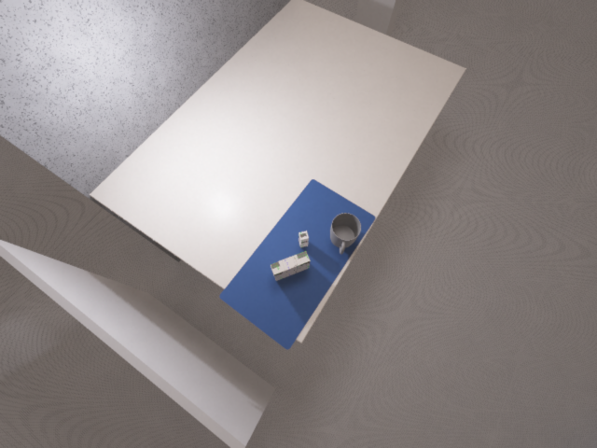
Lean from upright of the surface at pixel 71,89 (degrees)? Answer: 0°
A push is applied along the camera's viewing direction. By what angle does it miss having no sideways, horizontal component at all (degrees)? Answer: 22°
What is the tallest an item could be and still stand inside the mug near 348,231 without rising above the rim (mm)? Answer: 86 millimeters
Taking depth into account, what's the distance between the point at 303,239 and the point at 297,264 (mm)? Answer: 83 millimeters
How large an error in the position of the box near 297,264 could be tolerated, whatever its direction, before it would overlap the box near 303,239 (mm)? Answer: 39 millimeters
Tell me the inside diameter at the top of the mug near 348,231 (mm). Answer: 87 millimeters
